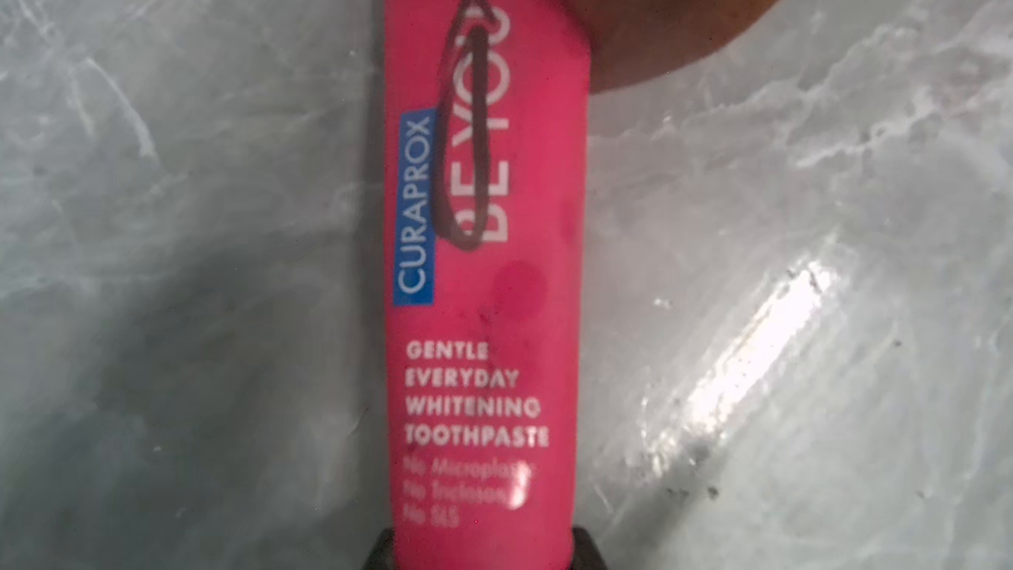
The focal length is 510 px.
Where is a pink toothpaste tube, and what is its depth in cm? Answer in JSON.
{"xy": [483, 40], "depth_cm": 9.3}
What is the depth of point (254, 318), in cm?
11.0
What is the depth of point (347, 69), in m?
0.114
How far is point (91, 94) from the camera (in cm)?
11.6
